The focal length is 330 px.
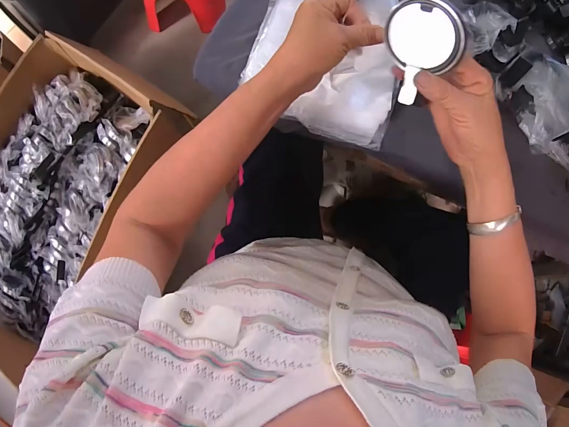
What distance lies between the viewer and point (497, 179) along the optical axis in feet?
0.820

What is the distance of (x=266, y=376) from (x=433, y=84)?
0.250m

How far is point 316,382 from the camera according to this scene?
17.8 cm

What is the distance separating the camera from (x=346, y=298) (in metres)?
0.288

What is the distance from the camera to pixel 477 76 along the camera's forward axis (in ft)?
0.758

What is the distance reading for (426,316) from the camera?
0.909ft

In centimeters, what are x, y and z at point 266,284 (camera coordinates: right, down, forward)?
(-1.6, 5.9, 27.1)

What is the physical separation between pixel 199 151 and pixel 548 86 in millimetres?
409

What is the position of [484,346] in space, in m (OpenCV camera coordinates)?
(0.210, 0.149, 0.286)

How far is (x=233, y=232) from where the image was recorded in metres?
0.494

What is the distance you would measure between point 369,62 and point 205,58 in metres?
0.209

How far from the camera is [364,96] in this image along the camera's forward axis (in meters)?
0.361

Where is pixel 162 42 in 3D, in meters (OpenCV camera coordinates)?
(-0.415, -0.543, 0.920)

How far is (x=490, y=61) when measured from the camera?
1.192ft

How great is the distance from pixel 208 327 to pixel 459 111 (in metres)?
0.253

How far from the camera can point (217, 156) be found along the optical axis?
29.5 centimetres
